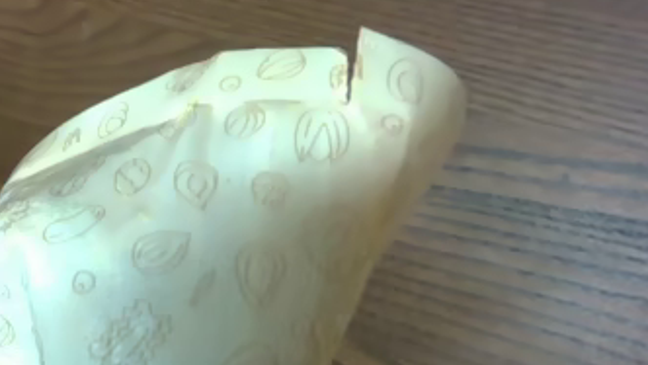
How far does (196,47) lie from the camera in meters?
0.357

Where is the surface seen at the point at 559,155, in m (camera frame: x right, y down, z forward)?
(0.099, -0.011, 0.300)

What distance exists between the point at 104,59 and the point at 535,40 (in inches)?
9.17

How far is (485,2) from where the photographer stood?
324 millimetres

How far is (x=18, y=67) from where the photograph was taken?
0.387 metres

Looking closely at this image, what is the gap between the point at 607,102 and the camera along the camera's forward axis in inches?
11.83

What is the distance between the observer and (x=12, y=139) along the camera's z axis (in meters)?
0.376

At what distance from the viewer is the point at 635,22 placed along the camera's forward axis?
0.306 meters

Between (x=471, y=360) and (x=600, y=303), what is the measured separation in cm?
5.6

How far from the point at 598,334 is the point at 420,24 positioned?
0.529 ft

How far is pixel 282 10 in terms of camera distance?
1.146 ft

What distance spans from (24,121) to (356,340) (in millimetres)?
245

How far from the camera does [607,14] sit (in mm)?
309

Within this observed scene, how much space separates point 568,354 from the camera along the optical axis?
28.0cm

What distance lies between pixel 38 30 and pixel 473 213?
288mm

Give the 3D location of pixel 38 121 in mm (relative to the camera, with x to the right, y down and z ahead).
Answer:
(-177, -39, 373)

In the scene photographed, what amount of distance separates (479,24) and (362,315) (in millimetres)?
147

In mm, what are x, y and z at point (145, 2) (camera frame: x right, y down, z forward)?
(-107, -108, 373)
